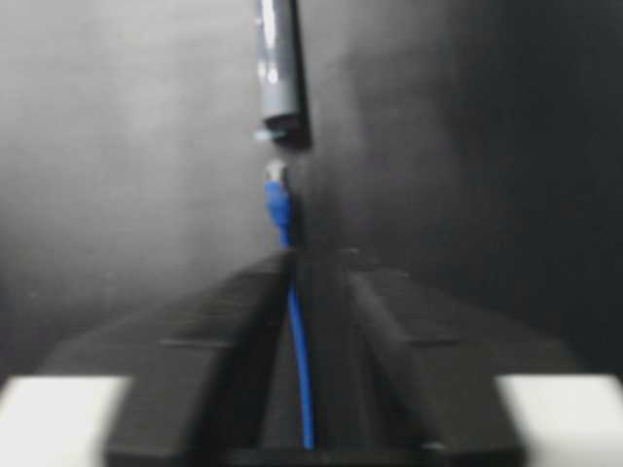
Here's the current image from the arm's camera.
range to the hub at x=280, y=69: 363 mm
estimated 3D distance, the hub at x=280, y=69 to the plug at x=275, y=174: 67 mm
depth of the plug at x=275, y=174: 340 mm
d(the spot at pixel x=218, y=17, the spot at pixel x=15, y=138): 149 mm
